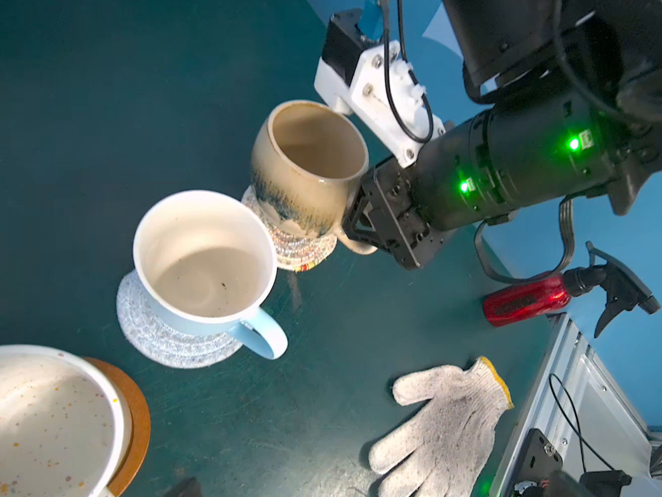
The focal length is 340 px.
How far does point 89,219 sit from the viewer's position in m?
0.310

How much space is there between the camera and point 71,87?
0.342 meters

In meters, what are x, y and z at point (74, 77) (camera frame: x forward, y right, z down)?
(0.346, -0.219, -0.135)

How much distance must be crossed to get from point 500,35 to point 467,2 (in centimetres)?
2.0

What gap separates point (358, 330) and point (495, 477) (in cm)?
24.9

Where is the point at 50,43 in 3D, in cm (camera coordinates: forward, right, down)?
(34.9, -23.7, -16.2)

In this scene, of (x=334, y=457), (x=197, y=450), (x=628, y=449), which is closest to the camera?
(x=197, y=450)

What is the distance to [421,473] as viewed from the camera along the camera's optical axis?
0.333m

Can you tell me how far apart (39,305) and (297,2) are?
0.440 m

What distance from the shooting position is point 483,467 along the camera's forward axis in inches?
14.62

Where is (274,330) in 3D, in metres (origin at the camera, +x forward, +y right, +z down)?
(0.236, -0.038, 0.054)

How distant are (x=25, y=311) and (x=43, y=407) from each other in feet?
0.221

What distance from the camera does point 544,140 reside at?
0.150m

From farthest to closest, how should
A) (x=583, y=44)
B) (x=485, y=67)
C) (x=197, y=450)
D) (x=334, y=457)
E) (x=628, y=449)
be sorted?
(x=628, y=449) → (x=334, y=457) → (x=197, y=450) → (x=485, y=67) → (x=583, y=44)

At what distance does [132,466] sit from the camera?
25.4 cm

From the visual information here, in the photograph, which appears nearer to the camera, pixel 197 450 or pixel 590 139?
pixel 590 139

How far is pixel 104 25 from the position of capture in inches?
14.78

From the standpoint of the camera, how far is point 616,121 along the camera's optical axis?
0.133 metres

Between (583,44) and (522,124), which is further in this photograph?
(522,124)

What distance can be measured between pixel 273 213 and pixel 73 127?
0.592 feet

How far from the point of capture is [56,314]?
27.8 centimetres

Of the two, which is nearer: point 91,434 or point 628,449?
point 91,434

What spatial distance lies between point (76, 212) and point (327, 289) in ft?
0.721
